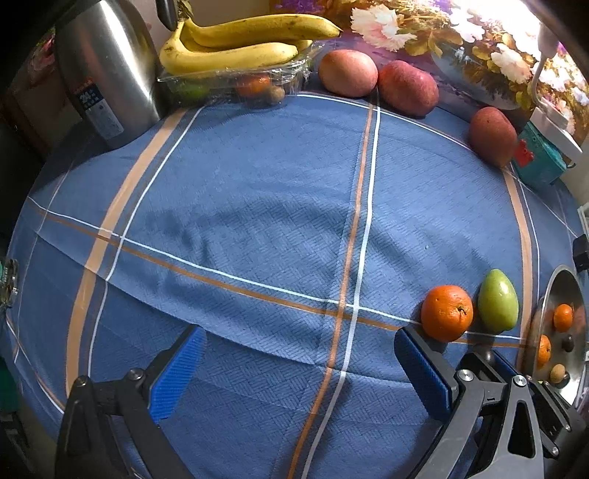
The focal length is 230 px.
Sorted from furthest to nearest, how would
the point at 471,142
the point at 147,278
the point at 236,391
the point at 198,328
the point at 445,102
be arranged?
1. the point at 445,102
2. the point at 471,142
3. the point at 147,278
4. the point at 236,391
5. the point at 198,328

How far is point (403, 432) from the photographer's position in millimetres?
115

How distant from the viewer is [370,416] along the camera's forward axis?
12.1 cm

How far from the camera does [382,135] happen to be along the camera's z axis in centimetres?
19.4

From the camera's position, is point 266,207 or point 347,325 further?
point 266,207

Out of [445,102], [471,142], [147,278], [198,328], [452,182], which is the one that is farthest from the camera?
[445,102]

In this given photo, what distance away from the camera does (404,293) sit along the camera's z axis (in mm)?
148

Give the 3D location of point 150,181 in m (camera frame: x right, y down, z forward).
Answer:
(-0.143, -0.075, 0.176)

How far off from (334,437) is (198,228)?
181 mm

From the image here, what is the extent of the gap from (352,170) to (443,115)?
0.213m

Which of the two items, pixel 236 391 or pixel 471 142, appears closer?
pixel 236 391

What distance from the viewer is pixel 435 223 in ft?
0.535

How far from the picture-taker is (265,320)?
0.461 feet

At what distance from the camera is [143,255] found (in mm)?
152

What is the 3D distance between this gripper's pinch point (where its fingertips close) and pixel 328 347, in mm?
30

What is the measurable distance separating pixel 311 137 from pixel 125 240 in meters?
0.195

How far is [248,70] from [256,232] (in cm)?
16.8

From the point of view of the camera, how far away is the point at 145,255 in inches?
5.99

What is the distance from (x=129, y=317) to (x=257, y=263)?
0.372 feet

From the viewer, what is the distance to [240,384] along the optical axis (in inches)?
4.99

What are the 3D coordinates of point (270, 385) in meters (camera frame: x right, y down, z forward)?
(-0.017, 0.081, 0.127)

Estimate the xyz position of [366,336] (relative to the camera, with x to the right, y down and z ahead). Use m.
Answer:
(0.045, 0.051, 0.138)

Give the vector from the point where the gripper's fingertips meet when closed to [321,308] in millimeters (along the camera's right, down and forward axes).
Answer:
(16, -3, 13)

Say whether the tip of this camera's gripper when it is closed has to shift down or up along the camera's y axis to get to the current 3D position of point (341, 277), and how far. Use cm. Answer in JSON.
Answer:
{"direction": "up", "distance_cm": 2.2}

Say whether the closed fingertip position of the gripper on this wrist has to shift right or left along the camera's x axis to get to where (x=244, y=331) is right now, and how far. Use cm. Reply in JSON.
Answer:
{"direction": "left", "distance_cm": 3.4}

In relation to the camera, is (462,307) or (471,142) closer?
(462,307)

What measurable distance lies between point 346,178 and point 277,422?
190 millimetres
